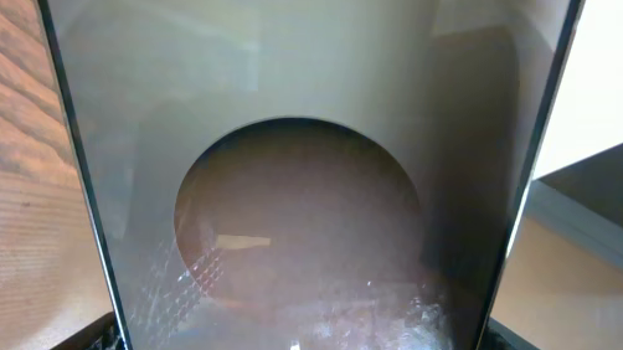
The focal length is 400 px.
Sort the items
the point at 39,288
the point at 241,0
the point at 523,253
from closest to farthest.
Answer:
the point at 241,0, the point at 39,288, the point at 523,253

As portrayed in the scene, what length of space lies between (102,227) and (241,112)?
3.9cm

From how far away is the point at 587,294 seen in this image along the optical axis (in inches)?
34.02

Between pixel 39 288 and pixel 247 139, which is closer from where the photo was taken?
pixel 247 139

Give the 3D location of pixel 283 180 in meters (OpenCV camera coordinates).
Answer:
(-0.006, 0.001, 0.080)

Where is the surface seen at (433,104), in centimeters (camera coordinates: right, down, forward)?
(2.3, -1.3, 7.6)

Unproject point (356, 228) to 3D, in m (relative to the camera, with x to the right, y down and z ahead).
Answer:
(0.009, 0.011, 0.084)

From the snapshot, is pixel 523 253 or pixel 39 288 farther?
pixel 523 253

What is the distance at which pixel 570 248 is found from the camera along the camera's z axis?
892mm

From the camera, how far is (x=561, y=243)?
0.897 meters

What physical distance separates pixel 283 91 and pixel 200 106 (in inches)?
0.62

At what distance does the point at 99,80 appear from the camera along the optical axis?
0.073 m

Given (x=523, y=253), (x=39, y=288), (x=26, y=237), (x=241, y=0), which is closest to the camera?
(x=241, y=0)

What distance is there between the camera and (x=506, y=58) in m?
0.073

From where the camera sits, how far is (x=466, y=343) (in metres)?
0.092

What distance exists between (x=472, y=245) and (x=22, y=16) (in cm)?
18.9

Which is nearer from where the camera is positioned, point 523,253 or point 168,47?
point 168,47

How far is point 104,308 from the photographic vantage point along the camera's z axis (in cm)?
37.2

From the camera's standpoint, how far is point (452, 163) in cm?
8.0

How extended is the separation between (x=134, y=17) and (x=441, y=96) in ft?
0.185

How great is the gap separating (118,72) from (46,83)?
0.150m

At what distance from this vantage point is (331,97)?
7.5 cm

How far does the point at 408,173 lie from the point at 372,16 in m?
0.030
